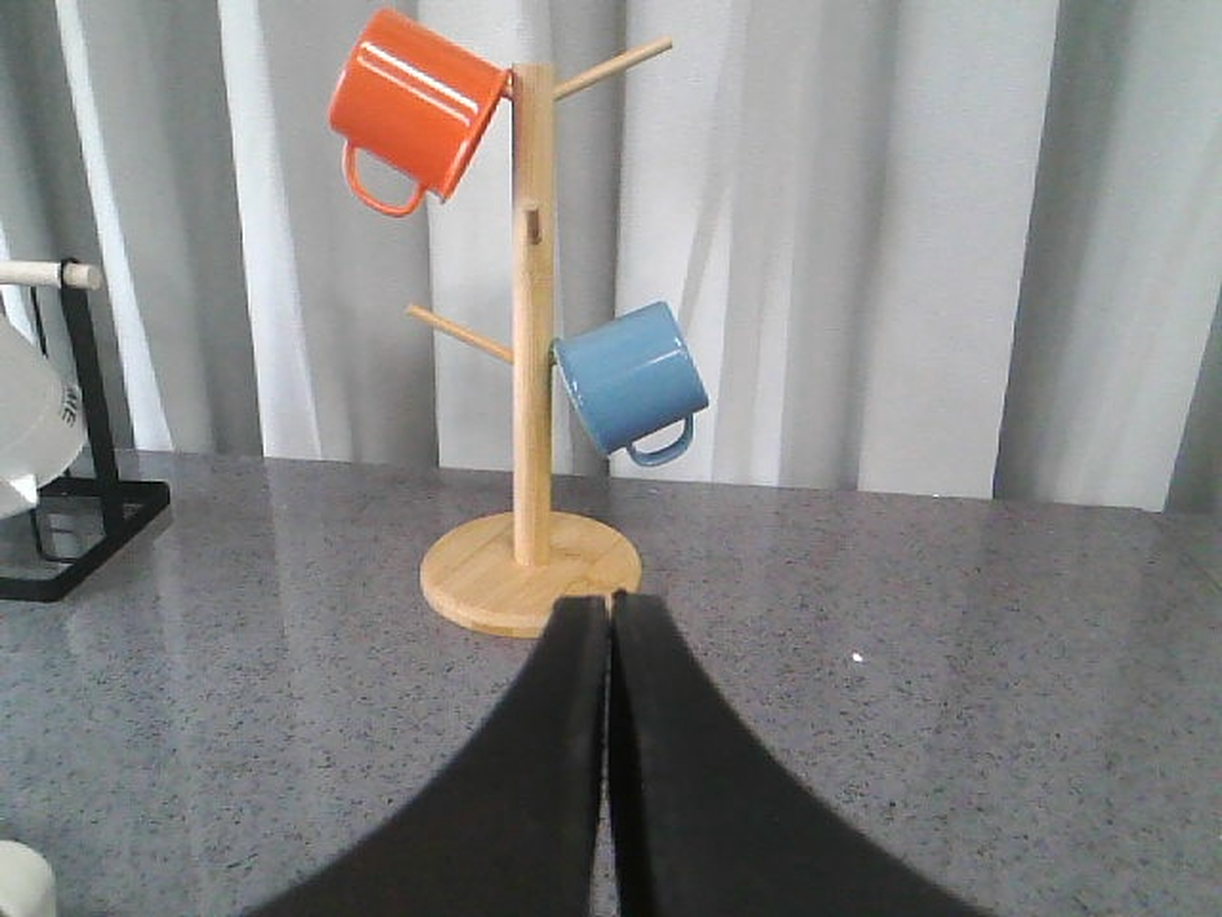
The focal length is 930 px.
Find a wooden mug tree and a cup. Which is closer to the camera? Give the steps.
Wooden mug tree: pixel (493, 574), depth ≈ 54.6 cm
Cup: pixel (631, 373), depth ≈ 49.5 cm
Compare the depths: 49.5 < 54.6
Closer: cup
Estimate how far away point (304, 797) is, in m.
0.398
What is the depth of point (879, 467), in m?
0.688
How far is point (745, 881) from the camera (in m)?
0.060
